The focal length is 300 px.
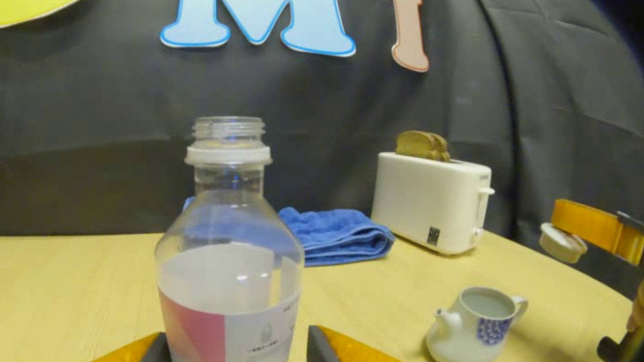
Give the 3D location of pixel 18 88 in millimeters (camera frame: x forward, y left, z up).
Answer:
(279, 496, 214)

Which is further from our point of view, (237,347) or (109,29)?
(109,29)

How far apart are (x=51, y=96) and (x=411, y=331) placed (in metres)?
0.641

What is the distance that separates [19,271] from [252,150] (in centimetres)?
44.3

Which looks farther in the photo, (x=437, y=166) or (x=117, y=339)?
(x=437, y=166)

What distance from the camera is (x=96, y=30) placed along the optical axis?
33.2cm

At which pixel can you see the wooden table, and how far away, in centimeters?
(32, 303), 18.3 centimeters

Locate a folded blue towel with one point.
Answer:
(338, 234)

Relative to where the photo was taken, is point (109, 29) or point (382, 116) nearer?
point (109, 29)

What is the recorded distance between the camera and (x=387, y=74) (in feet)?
1.952

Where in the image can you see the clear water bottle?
(230, 303)

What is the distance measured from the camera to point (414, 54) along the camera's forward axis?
64.1cm

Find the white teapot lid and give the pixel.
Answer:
(561,243)

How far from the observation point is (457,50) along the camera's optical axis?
71.7 cm

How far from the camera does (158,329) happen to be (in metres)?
0.216

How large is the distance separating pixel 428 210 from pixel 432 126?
300 millimetres

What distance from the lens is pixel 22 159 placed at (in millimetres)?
306

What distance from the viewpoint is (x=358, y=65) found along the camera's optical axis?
565 mm

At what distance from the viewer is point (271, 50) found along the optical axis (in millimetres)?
479

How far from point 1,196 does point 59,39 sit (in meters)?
0.354

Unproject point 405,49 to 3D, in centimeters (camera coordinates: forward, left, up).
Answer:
(62.4, -22.0, 35.1)

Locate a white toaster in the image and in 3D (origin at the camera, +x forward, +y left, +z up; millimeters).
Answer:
(433,201), at (477, -193, -35)
